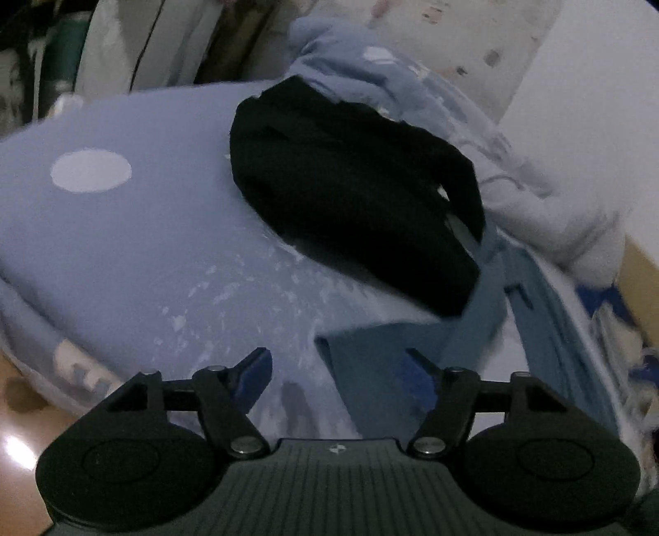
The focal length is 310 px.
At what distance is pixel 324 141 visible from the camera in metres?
0.304

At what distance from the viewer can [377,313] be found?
27.5 cm

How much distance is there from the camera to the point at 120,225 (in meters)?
0.199

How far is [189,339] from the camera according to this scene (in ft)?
0.569

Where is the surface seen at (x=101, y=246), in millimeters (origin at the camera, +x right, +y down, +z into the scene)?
(-177, -26, 177)

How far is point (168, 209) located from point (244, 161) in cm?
8.9

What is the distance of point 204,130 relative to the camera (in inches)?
14.72

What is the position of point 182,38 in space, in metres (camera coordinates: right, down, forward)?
(-0.465, -0.716, 0.602)

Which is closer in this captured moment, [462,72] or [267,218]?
[267,218]

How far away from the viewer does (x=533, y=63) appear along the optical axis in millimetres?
901

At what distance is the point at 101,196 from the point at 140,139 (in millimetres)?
132

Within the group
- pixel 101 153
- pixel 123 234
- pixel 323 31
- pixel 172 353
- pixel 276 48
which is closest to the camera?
pixel 172 353

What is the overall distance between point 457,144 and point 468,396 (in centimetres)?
83.0

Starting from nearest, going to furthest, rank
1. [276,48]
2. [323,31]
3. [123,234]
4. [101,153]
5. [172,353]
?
[172,353] < [123,234] < [101,153] < [323,31] < [276,48]

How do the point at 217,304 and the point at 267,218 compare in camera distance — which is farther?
the point at 267,218

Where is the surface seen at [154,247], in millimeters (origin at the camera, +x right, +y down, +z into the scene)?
(-142, -26, 204)

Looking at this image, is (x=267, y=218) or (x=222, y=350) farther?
(x=267, y=218)

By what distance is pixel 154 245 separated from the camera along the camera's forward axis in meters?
0.206

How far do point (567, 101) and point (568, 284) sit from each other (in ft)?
2.894

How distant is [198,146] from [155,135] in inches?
2.48

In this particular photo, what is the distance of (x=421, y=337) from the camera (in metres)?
0.264

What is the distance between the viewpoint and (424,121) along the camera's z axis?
0.705 meters

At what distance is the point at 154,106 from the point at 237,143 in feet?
0.775
